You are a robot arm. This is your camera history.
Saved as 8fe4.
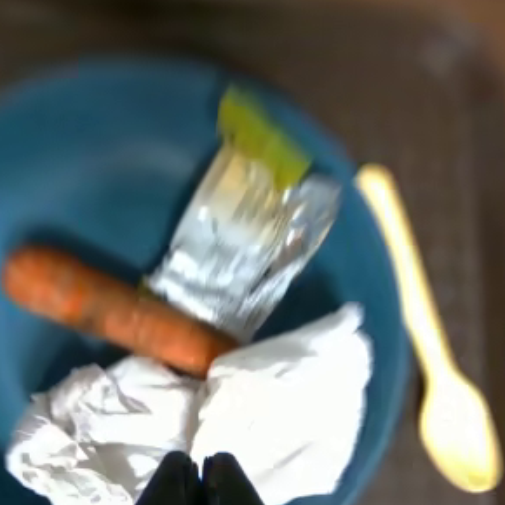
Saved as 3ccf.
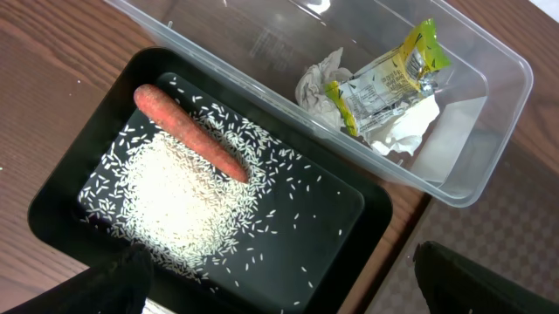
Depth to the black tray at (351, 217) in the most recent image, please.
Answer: 0.302 m.
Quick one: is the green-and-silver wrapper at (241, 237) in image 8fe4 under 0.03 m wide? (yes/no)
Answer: no
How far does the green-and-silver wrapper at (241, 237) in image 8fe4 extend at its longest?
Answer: Around 0.082 m, longest side.
